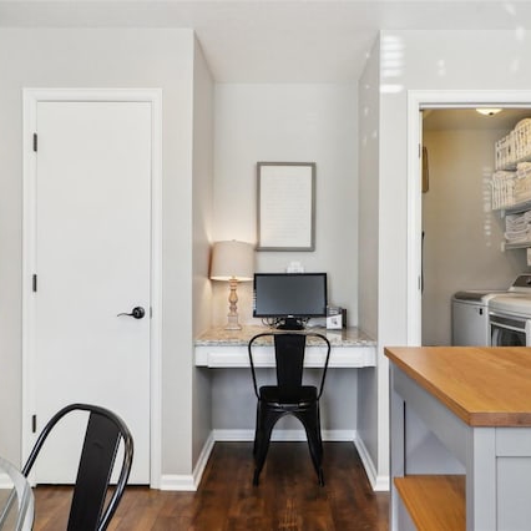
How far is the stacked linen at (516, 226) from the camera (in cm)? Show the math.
Edge pixels: (515, 214), (515, 243)
Physical span ≈ 25.9 cm
Apparent span = 243 - 214 = 29 px
Focal length ≈ 440 px
Depth = focal length · physical span / apparent span = 440 · 25.9 / 29 = 393.0 cm
